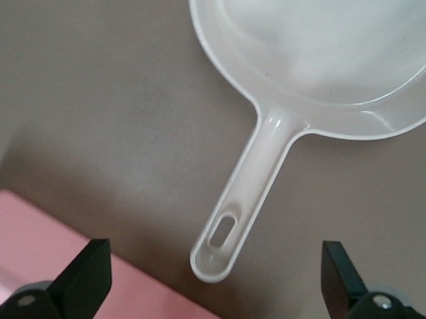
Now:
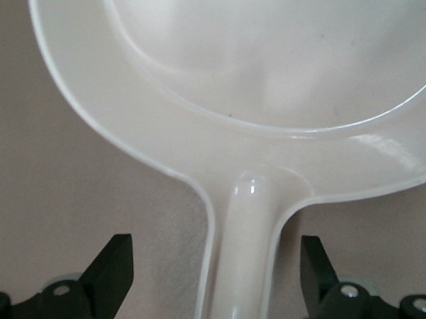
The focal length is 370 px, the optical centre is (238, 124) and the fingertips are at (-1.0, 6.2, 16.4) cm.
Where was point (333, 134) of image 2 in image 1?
[324, 105]
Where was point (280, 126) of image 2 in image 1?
[293, 91]
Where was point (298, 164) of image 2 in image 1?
[303, 113]
